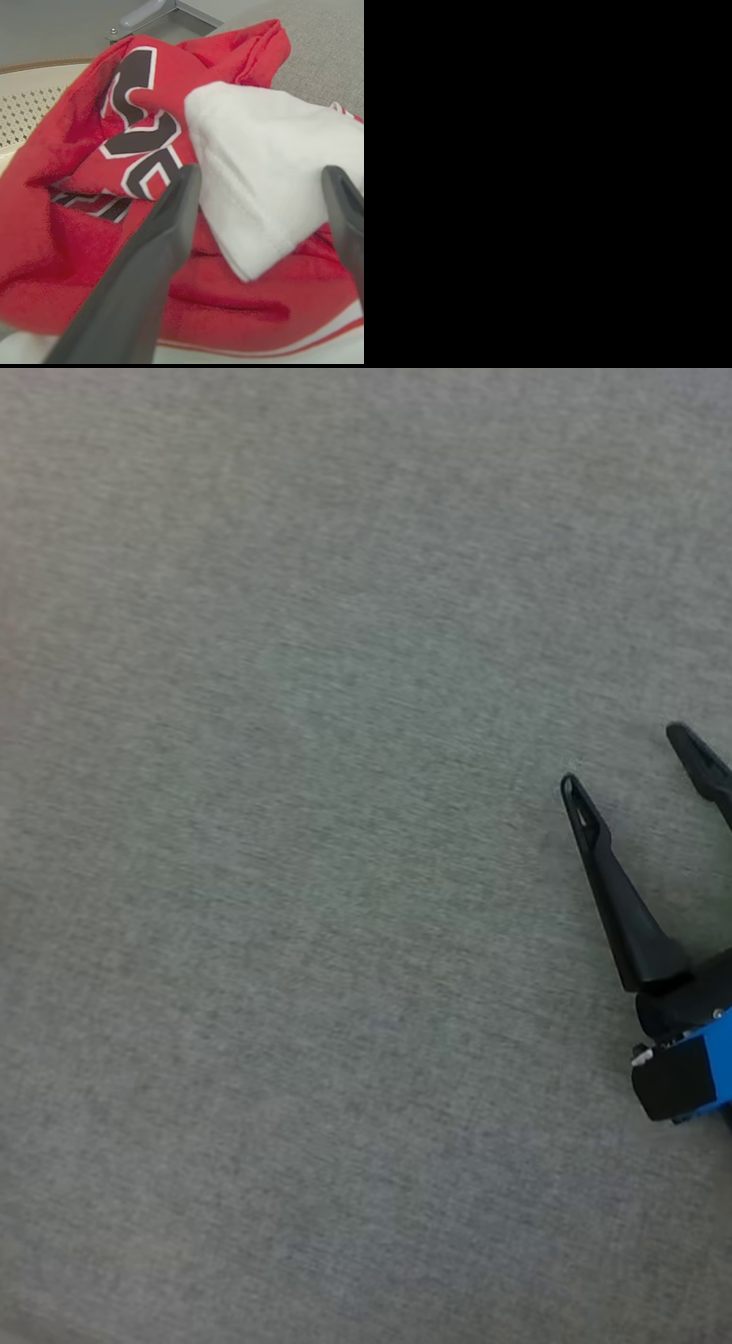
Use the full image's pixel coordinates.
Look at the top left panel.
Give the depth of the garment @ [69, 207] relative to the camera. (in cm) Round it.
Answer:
16
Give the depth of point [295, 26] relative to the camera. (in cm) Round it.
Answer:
27
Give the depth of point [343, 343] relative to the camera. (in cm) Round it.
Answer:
12
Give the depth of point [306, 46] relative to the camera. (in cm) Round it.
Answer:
25
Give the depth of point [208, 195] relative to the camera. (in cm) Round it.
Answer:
12
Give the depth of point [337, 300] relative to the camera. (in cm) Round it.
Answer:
11
